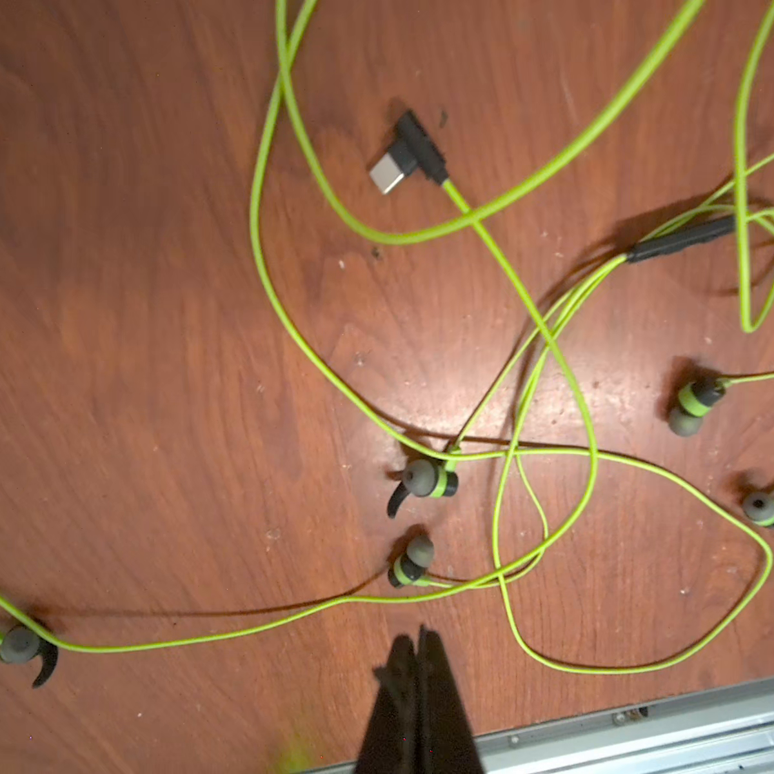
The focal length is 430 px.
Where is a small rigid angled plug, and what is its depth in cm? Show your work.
Position in the image: (413, 154)
Endpoints: (374, 182), (432, 142)
Size in pixels = sqrt((432 - 374)**2 + (182 - 142)**2) = 70 px
True size ~ 2.0 cm
Depth = focal length * true size / size in pixels = 430 * 2.0 / 70 = 12.3 cm
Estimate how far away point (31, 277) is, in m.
0.136
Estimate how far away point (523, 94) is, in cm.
12.9
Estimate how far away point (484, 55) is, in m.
0.124
